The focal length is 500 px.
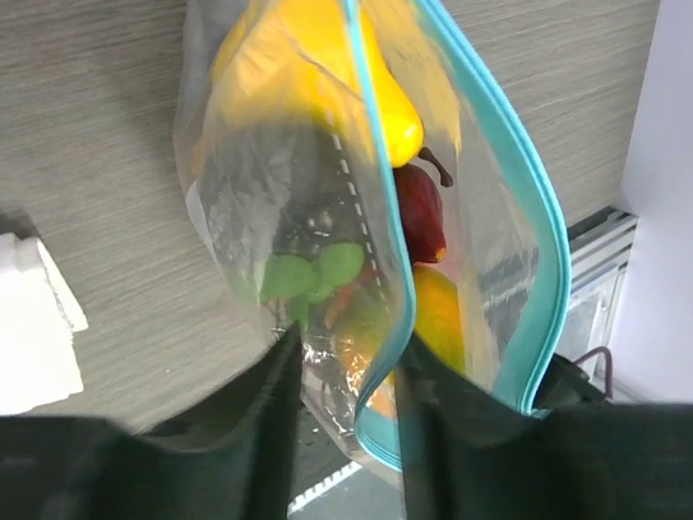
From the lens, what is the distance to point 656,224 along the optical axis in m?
0.63

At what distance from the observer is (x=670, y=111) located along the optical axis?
0.56 meters

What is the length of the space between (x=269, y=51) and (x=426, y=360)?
0.398ft

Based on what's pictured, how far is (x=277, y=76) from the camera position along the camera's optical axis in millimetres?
172

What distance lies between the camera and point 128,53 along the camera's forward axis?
256 mm

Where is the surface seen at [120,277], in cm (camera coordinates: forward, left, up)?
(30.1, 13.4, -1.1)

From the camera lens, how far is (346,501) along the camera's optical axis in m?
0.53

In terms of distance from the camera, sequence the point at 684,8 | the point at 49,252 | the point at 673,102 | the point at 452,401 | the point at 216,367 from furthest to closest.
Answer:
1. the point at 673,102
2. the point at 684,8
3. the point at 216,367
4. the point at 49,252
5. the point at 452,401

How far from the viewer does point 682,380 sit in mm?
677

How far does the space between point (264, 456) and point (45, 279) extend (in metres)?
0.21

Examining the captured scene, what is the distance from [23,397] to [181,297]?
0.359 ft

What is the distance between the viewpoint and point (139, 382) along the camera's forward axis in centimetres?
33.7

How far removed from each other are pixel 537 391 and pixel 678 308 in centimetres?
35.4

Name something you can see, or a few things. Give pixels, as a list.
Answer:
- bag (229,178)

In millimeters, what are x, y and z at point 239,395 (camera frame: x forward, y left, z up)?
(91, 19, -25)

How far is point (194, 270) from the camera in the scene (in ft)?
1.07

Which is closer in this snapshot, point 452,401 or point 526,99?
point 452,401

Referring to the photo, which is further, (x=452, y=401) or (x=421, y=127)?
(x=421, y=127)
